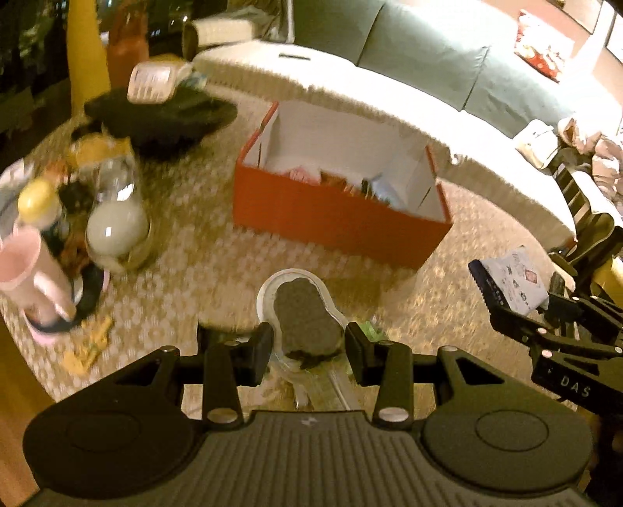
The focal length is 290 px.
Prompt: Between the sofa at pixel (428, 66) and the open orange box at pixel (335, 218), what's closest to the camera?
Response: The open orange box

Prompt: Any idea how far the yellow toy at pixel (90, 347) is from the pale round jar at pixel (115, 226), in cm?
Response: Approximately 14 cm

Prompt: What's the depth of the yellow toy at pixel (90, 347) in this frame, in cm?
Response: Approximately 25 cm

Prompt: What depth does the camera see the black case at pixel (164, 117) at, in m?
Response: Approximately 0.37 m

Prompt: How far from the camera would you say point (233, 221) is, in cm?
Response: Approximately 41 cm

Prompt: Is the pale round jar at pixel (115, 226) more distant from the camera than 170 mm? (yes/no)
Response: Yes

